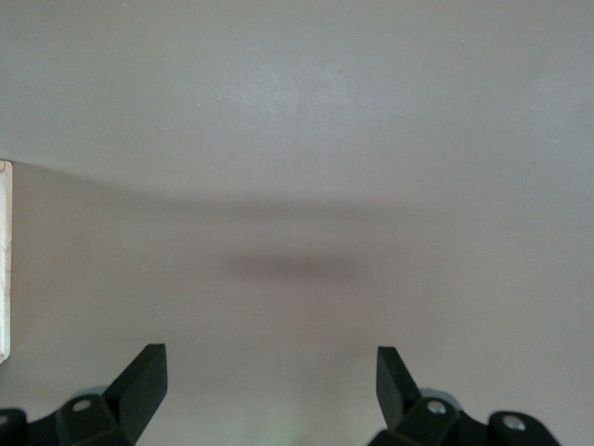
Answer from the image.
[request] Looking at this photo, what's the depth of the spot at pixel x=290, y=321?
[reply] 60.3 cm
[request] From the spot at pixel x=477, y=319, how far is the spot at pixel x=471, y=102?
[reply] 34.2 cm
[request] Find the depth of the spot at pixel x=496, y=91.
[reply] 52.6 cm
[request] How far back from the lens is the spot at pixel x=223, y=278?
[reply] 58.5 cm
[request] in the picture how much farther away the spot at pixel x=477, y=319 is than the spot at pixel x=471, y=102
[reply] 8.0 cm
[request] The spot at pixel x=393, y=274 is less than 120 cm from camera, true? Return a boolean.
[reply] true
